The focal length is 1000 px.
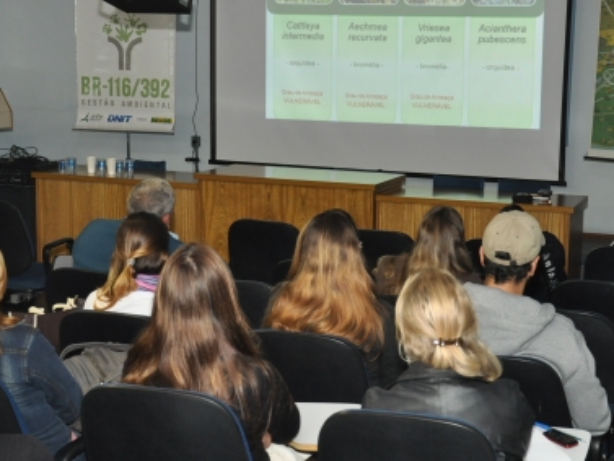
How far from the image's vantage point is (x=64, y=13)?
31.5ft

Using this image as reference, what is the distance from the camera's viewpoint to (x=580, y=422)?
2.91 m

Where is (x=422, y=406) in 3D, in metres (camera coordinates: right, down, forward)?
(0.28, 0.42, 2.37)

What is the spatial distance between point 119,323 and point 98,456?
74 centimetres

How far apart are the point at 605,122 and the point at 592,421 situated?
17.5ft

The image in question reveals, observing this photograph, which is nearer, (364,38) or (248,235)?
(248,235)

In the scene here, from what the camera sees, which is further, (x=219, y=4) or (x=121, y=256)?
(x=219, y=4)

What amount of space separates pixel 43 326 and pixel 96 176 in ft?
12.7

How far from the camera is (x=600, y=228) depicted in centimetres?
811

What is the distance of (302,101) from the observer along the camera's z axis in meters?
8.24

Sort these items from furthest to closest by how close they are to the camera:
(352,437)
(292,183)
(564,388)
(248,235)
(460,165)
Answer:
1. (460,165)
2. (292,183)
3. (248,235)
4. (564,388)
5. (352,437)

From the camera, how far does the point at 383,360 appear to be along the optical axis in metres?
3.24

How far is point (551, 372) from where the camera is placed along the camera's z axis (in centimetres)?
277

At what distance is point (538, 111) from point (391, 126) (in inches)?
47.1

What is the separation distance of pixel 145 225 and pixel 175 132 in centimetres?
594

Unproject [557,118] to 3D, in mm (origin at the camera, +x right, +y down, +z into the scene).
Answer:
(1902, -853, 7471)

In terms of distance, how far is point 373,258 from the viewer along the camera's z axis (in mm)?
5150

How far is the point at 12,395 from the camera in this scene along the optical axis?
2.65m

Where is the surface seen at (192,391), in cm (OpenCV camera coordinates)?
(-26, 37, 231)

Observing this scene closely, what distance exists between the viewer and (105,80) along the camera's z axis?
366 inches

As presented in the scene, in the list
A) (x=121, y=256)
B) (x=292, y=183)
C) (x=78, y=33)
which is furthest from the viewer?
(x=78, y=33)

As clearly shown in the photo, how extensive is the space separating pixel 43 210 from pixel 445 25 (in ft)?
11.0

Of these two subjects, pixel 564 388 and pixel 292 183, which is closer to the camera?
pixel 564 388
